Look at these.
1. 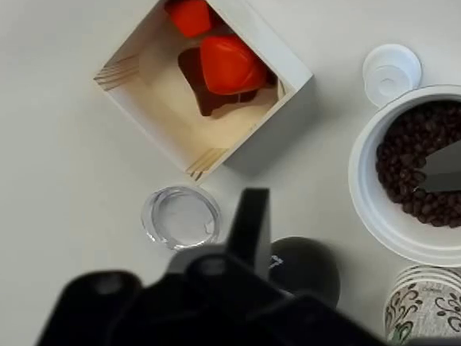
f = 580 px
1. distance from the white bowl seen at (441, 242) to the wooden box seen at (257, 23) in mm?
247 mm.
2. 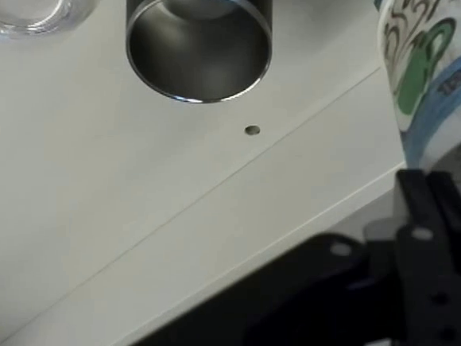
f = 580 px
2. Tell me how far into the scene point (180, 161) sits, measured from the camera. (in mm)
578 mm.
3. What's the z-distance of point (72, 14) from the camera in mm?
436 mm.
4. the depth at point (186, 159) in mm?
576 mm.
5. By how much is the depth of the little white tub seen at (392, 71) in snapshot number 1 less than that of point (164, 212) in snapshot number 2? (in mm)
204 mm.
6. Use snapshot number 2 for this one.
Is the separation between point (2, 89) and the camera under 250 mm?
No.
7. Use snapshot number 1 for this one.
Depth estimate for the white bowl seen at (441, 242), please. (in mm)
486 mm.
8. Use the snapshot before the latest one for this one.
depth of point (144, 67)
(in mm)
561 mm.
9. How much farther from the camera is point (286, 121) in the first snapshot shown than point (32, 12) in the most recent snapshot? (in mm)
106 mm.
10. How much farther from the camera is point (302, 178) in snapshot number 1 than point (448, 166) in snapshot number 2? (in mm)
390 mm.
